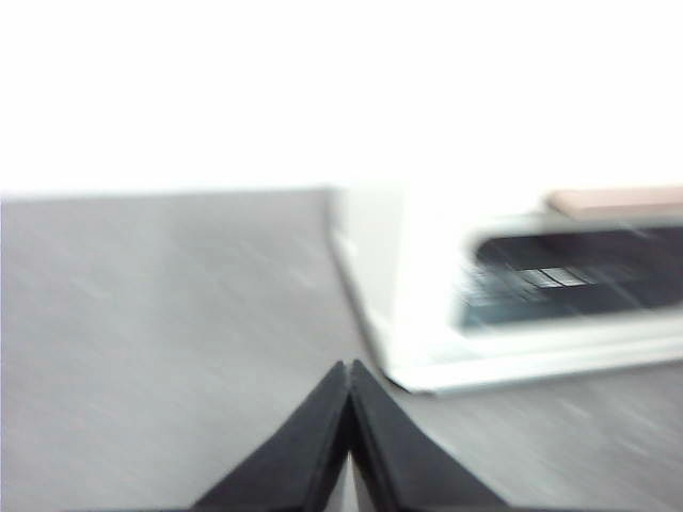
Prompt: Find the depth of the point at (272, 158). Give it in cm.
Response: around 71.2 centimetres

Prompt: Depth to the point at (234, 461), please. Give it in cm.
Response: around 34.3 centimetres

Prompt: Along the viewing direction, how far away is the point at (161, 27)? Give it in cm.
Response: around 59.2 centimetres

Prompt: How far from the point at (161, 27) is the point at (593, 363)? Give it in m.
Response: around 0.598 metres

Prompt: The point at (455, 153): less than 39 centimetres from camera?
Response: yes

